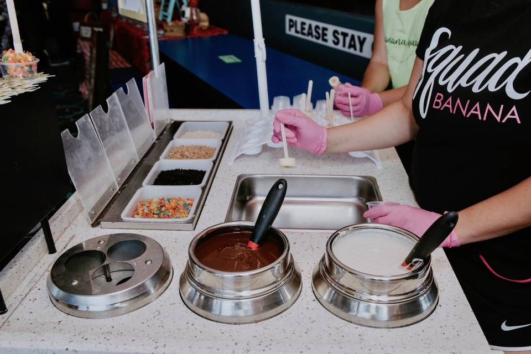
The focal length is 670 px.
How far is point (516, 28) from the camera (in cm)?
121.4
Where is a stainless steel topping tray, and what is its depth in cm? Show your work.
Pixel: (306, 201)
Edge pixels: (230, 201), (381, 199)
Size in the image = √((381 - 230)² + (201 - 199)²) = 151 px
Physical size ≈ 34.1 cm
Distance = focal length · physical size / size in the image = 670 · 34.1 / 151 = 151.3 cm
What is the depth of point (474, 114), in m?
1.242
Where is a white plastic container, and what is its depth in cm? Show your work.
Pixel: (158, 194)
Edge pixels: (121, 212), (200, 193)
Size in the image = √((200 - 121)² + (212 - 193)²) = 81 px
Physical size ≈ 17.2 cm
Distance = focal length · physical size / size in the image = 670 · 17.2 / 81 = 142.3 cm
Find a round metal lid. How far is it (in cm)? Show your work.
Pixel: (109, 275)
Edge pixels: (48, 290), (170, 261)
Size in the image = √((170 - 48)² + (290 - 261)²) = 125 px
Physical size ≈ 20.5 cm
Distance = focal length · physical size / size in the image = 670 · 20.5 / 125 = 109.9 cm
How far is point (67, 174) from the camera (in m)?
1.184
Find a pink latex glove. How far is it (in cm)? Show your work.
Pixel: (409, 220)
Edge pixels: (369, 209), (458, 239)
Size in the image = √((458 - 369)² + (239 - 209)²) = 94 px
Physical size ≈ 17.4 cm
Distance = focal length · physical size / size in the image = 670 · 17.4 / 94 = 124.0 cm
